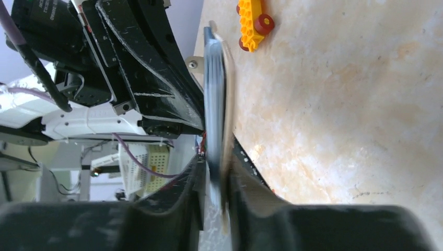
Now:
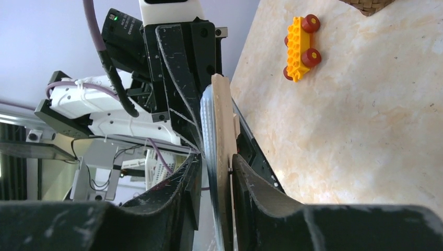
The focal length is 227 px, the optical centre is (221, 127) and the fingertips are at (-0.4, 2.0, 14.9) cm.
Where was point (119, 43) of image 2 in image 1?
[39, 29]
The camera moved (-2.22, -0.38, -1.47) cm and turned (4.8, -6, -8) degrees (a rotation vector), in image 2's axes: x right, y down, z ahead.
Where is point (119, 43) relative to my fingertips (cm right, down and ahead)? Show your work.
Same point in image 1: (39, 29)
Lens distortion: small
With the camera's turn undone = (39, 29) rotated by (-4.8, 6, 8) degrees = (92, 37)
Disparity in x = 92 - 119 = -27 px
Pixels from centre = 92 - 221 = -129 px
Depth = (focal length · move right - pixels from centre · move ahead) / disparity = (227 · (-2.22) - (-129) · (-1.47)) / (-27) = (-503.94 - 189.63) / (-27) = -693.57 / (-27) = 25.7 cm
Right of the camera ≈ -11.7 cm
Down from the camera ≈ -9.6 cm
Offset = (right, down, depth) - fingertips = (-11.7, -9.6, 25.7) - (-0.4, 2.0, 14.9) = (-11.3, -11.6, 10.8) cm
Between the fingers? no
